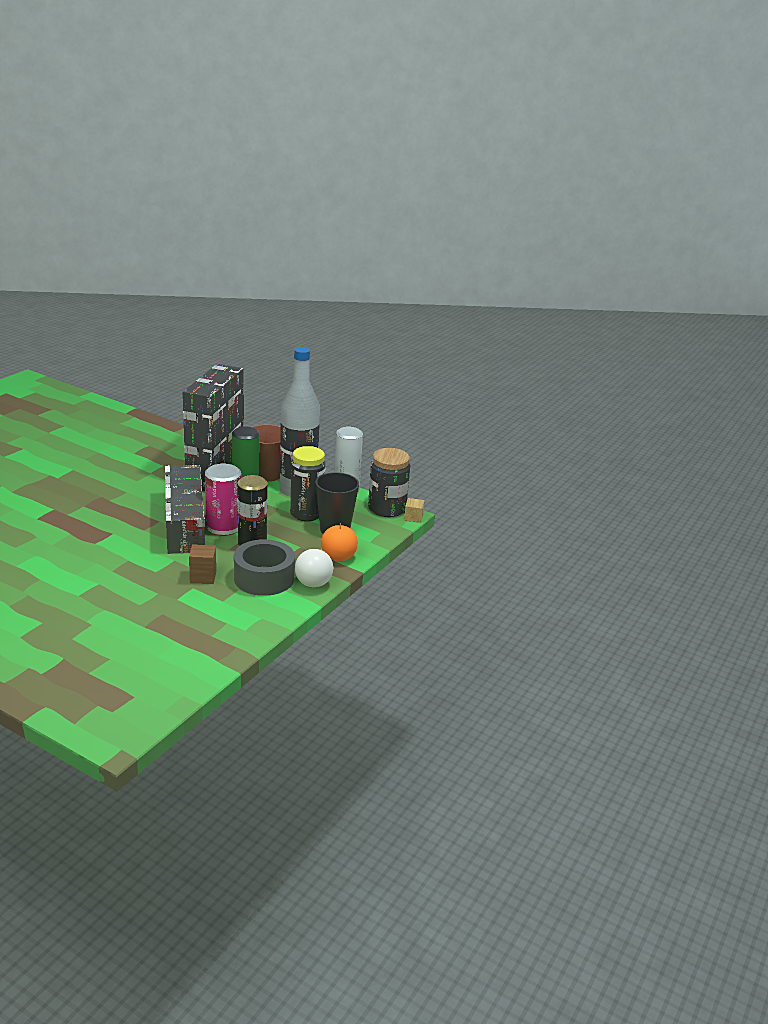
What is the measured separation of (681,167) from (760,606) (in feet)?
9.435

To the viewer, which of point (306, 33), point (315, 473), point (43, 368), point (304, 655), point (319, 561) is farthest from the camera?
point (306, 33)

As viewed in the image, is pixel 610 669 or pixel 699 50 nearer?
pixel 610 669

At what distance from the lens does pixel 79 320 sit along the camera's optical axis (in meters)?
4.696

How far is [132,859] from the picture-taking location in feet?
6.692

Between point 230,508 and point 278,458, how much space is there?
0.768 ft

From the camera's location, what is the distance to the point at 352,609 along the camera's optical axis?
2.844m

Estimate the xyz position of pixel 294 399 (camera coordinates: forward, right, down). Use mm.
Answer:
(1933, -172, -216)

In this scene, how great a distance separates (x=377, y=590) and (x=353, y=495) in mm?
1102

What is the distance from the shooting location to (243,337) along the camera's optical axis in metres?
4.649

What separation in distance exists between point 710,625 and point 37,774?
6.067 feet

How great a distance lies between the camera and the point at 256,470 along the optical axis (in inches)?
78.60

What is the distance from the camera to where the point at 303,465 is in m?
1.885

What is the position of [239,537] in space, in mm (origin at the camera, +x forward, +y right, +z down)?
(1837, -264, 47)

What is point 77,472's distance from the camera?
80.94 inches

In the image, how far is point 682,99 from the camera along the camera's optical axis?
4866mm

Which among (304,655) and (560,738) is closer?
(560,738)
